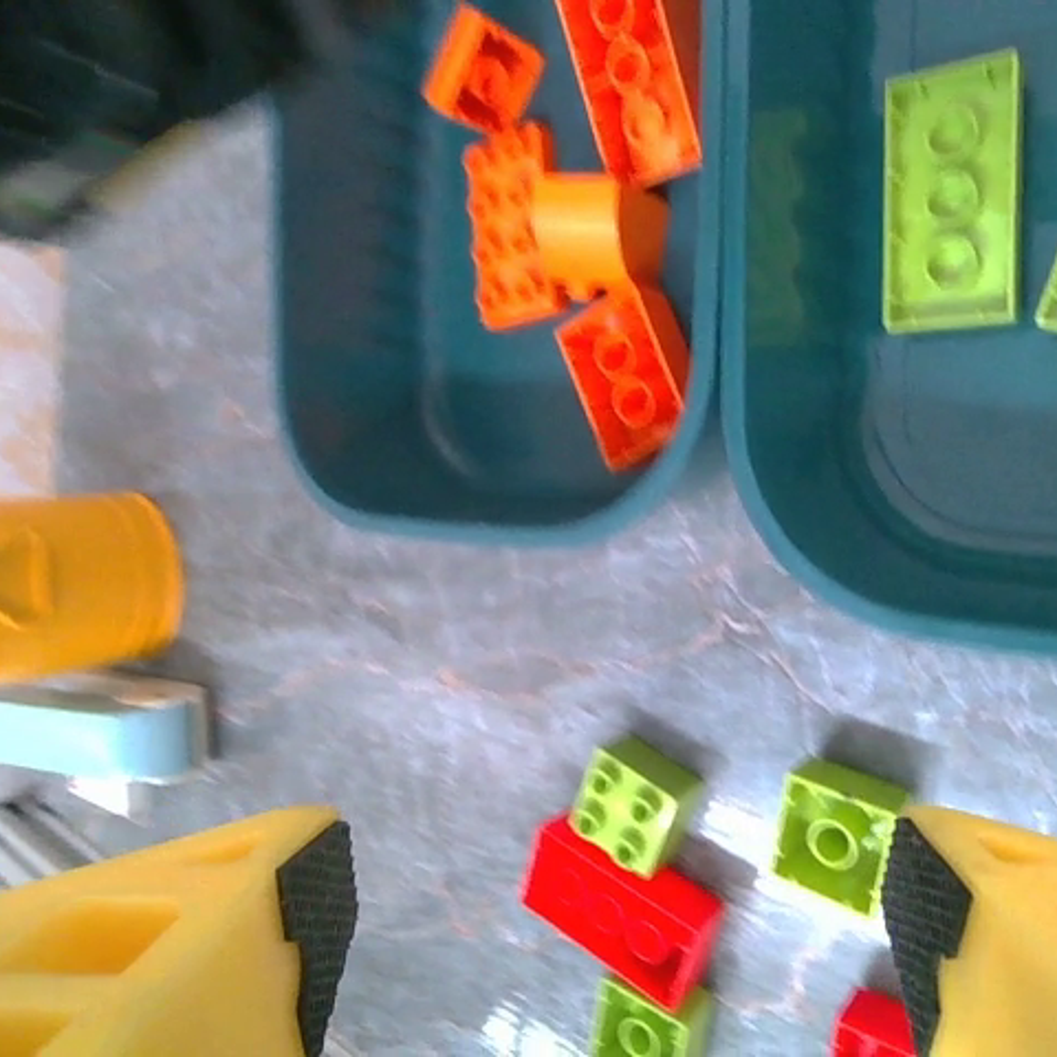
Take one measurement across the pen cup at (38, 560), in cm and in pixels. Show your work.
Actual size ≈ 8.3 cm
Edge pixels: (36, 499), (43, 675)
Size in pixels = √((43 - 36)² + (675 - 499)²) = 176 px
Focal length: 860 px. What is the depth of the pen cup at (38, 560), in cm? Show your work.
Distance from the camera = focal length × actual size / size in pixels = 860 × 8.3 / 176 = 40.6 cm
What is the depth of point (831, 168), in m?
0.226
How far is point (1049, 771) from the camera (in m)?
0.224
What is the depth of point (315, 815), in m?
0.085
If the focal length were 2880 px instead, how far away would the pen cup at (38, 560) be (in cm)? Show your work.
Distance from the camera = focal length × actual size / size in pixels = 2880 × 8.3 / 176 = 135.8 cm
